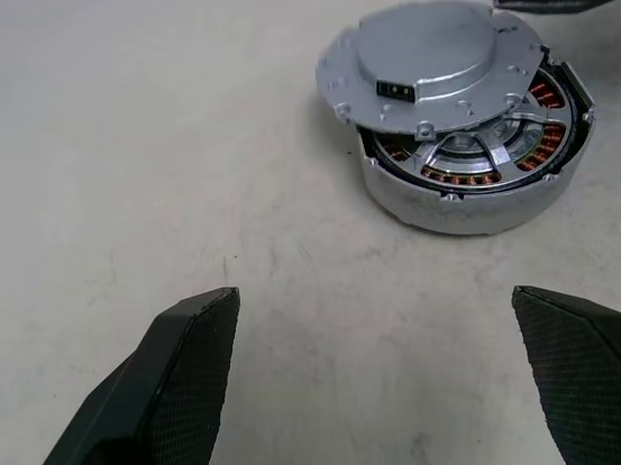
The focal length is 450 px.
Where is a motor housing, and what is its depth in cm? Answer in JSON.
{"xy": [478, 204], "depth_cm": 15.0}
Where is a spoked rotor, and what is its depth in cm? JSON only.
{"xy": [478, 158], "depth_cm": 15.5}
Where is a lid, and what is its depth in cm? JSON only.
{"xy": [428, 57], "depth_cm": 15.6}
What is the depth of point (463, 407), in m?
0.138
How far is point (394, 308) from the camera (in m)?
0.159
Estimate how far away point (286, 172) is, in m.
0.197
